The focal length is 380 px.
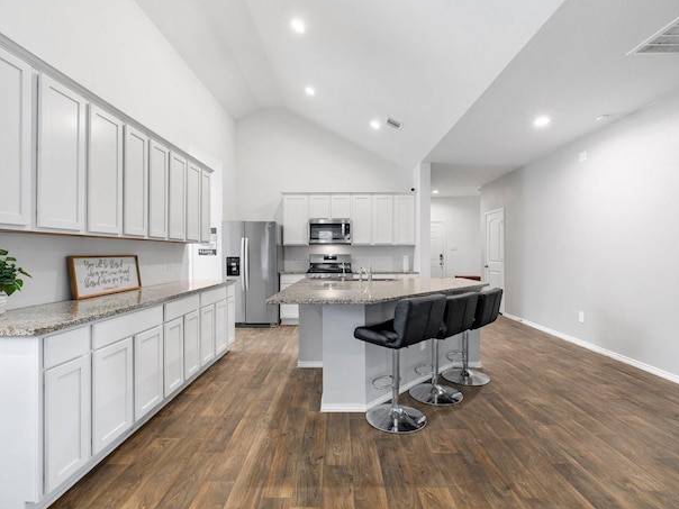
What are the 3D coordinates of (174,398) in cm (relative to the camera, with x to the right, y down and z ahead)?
(-137, 120, 317)

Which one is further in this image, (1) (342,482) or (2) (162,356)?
(2) (162,356)

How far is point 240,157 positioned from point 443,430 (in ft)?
19.4

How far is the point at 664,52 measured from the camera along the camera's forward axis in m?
2.76

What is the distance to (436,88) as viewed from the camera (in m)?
3.83

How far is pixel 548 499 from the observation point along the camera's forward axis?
185 centimetres

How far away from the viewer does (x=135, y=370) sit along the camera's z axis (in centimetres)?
243

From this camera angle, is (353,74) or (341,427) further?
(353,74)

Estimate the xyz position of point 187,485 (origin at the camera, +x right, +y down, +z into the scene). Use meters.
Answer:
(-0.79, 1.20, 1.97)

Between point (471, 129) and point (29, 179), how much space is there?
3987 millimetres

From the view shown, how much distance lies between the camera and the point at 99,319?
208 centimetres

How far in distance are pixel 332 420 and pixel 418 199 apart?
4.22 meters

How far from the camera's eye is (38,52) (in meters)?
2.51

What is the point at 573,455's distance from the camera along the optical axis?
2245mm

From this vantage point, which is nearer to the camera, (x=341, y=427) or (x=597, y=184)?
(x=341, y=427)

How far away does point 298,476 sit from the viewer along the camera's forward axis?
2039 millimetres

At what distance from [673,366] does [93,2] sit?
233 inches

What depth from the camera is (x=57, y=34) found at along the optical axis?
2696 mm

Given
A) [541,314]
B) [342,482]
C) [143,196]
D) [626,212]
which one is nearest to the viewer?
[342,482]

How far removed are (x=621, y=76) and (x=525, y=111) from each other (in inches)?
31.6

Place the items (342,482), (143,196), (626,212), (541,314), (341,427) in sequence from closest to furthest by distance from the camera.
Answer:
(342,482) < (341,427) < (143,196) < (626,212) < (541,314)

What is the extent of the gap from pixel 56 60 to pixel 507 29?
3.13 meters

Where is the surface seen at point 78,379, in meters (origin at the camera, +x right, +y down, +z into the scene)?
(-1.31, 0.63, 1.91)
